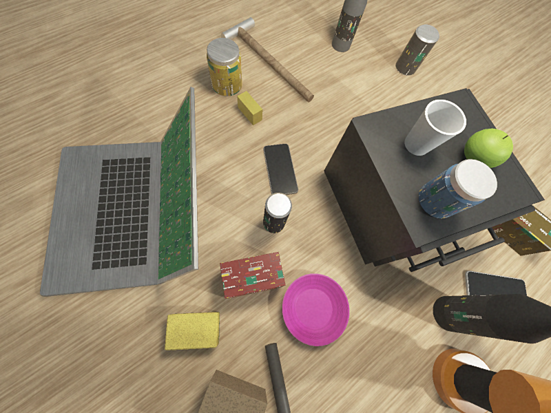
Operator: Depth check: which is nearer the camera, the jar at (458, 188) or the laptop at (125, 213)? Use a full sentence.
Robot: Between the jar at (458, 188) and the laptop at (125, 213), the one more in the foreground is the jar.
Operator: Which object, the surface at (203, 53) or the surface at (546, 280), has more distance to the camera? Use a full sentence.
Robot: Comparing the surface at (546, 280) and the surface at (203, 53), the more distant object is the surface at (203, 53).
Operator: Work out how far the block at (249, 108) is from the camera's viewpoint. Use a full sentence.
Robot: In camera coordinates, the block at (249, 108) has a depth of 711 mm.
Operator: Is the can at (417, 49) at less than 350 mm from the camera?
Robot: no
